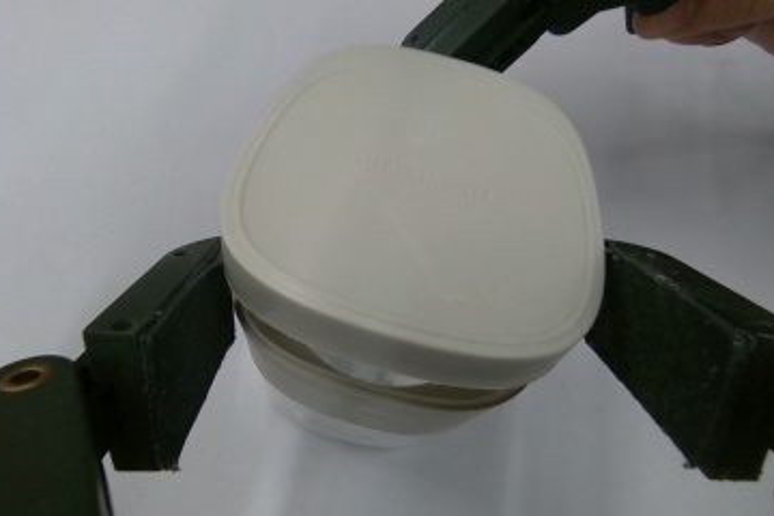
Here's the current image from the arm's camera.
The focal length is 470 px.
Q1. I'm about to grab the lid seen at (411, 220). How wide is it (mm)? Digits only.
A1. 67

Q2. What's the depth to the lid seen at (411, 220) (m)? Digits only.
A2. 0.081

